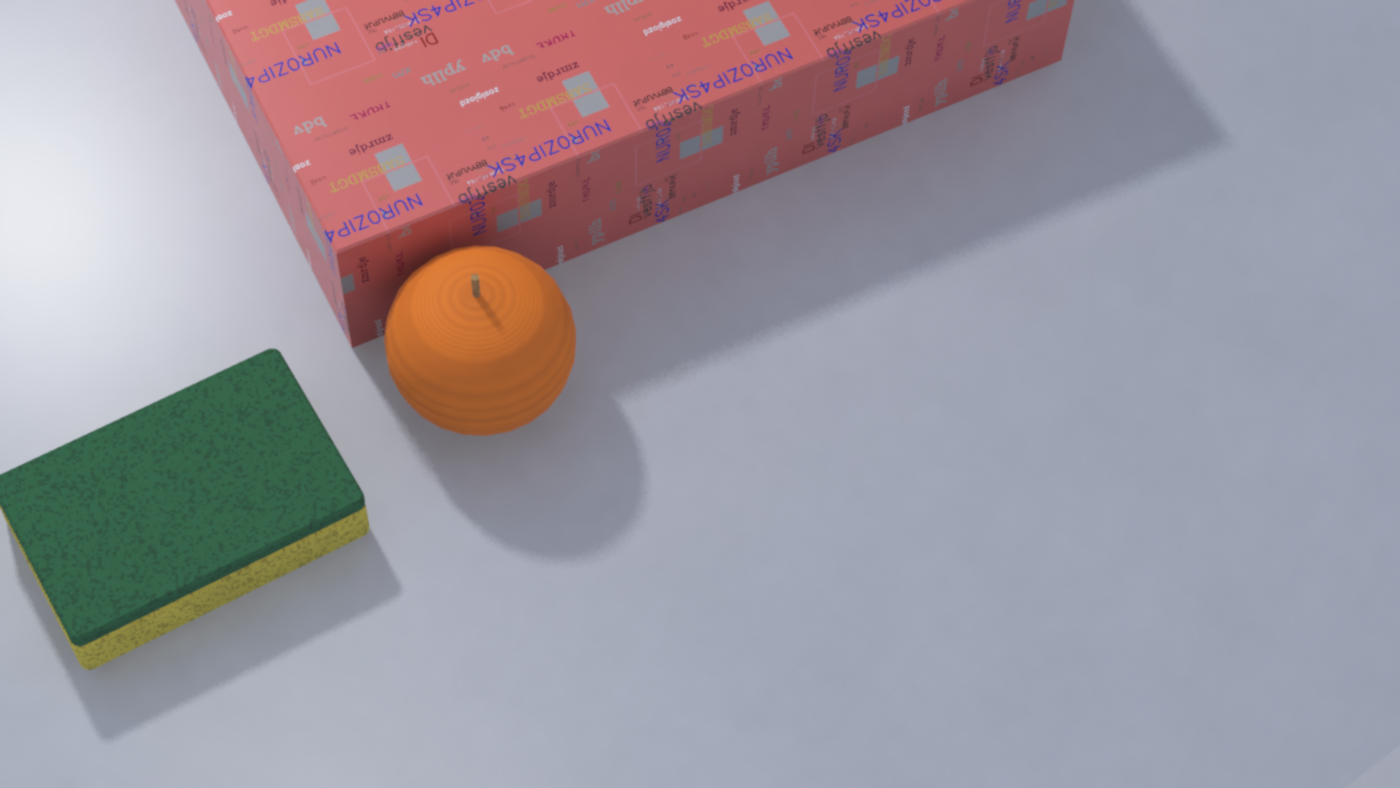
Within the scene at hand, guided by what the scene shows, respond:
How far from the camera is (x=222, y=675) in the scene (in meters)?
0.877

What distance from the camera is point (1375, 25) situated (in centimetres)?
101.1

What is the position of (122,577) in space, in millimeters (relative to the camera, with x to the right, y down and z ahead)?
(-176, 56, 866)

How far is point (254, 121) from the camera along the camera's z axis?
3.077 ft

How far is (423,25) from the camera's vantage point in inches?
36.57

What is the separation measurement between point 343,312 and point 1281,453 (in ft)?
1.012

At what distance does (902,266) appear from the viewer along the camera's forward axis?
95.6 cm

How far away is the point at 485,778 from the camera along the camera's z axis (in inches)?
33.92

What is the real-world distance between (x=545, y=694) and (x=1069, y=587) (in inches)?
6.66

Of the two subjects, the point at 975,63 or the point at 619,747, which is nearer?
the point at 619,747

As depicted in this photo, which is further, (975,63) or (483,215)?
(975,63)

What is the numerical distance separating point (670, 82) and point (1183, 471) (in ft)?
0.685

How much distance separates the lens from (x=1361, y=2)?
3.334 feet

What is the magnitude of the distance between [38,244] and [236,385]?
0.104 metres

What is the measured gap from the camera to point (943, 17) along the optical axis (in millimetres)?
939

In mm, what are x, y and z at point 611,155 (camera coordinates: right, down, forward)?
(-28, -77, 913)

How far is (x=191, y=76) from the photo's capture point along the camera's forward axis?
98.9cm

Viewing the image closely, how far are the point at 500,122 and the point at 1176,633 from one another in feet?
0.883

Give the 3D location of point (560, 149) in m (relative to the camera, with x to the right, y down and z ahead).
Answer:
(-0.045, -0.078, 0.906)

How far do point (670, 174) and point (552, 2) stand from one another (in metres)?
0.069
